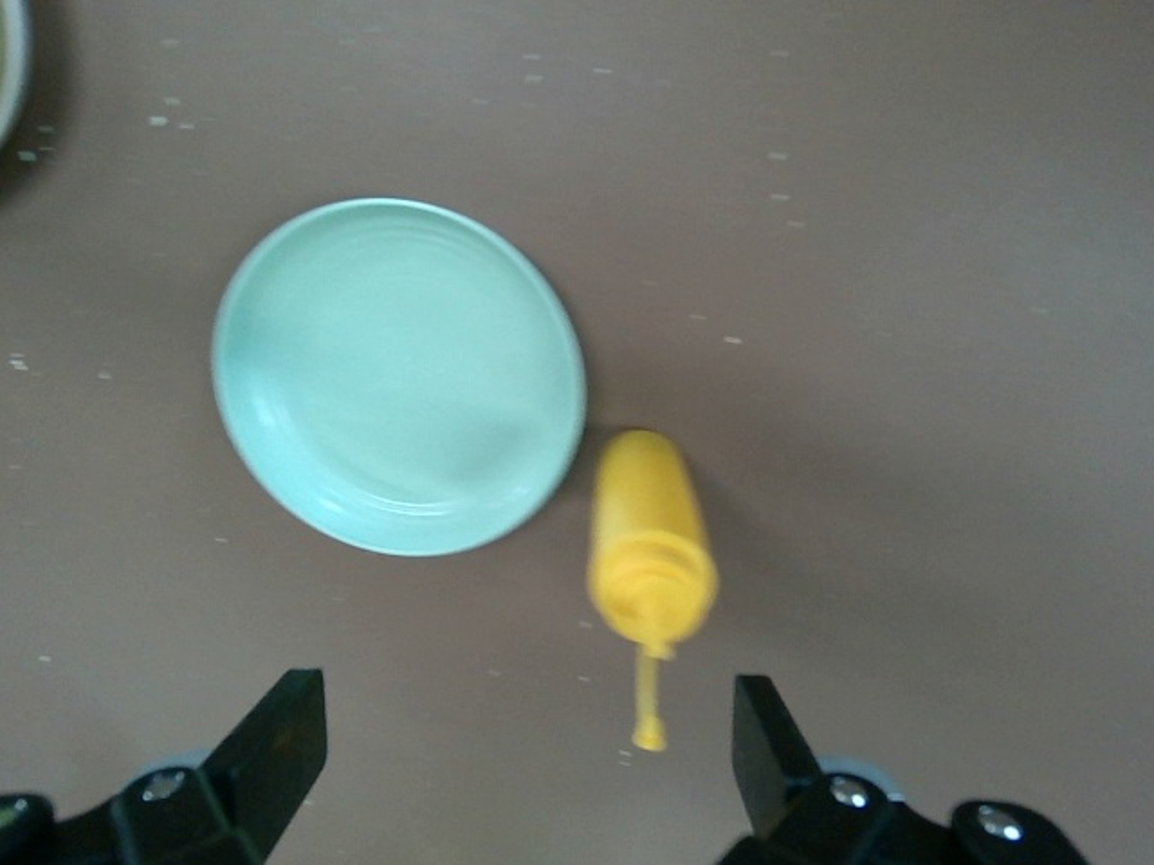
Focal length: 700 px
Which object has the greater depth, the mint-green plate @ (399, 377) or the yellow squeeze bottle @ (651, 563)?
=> The mint-green plate
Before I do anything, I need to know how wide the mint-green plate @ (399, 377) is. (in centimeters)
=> 20.0 centimeters
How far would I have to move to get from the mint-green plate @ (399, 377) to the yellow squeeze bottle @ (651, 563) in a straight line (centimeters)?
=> 19.8 centimeters
